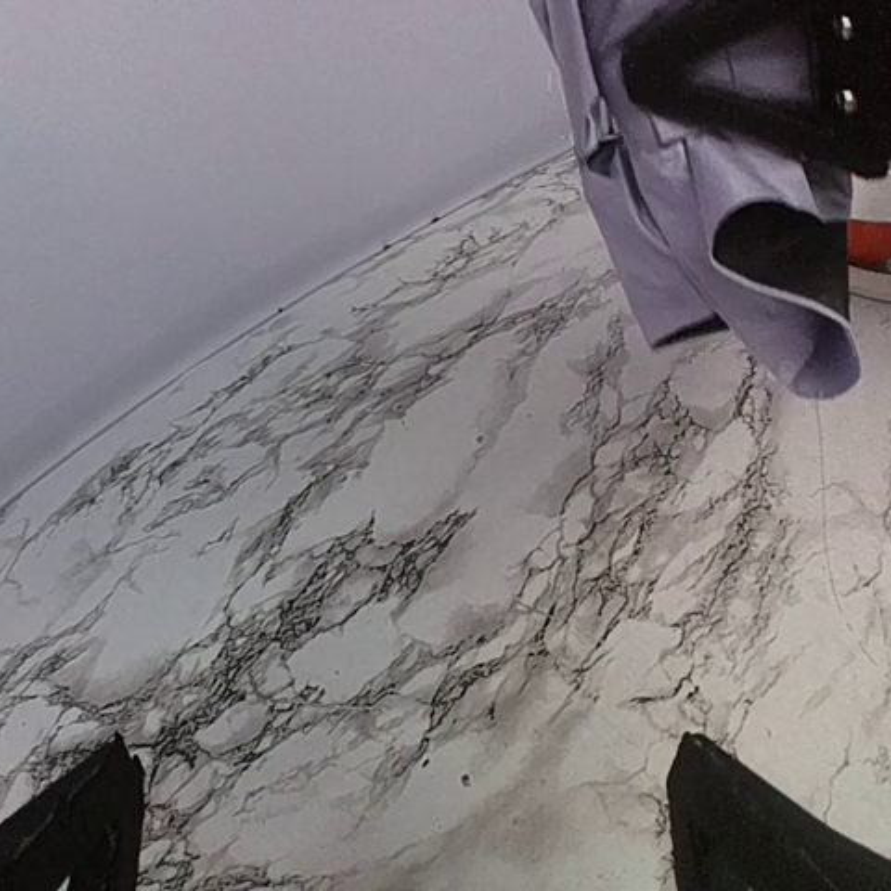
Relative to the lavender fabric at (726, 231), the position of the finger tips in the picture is lower.
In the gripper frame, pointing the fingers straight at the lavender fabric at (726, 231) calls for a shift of 9.8cm to the right and 8.1cm up.
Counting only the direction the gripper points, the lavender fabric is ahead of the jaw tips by 11.4cm.
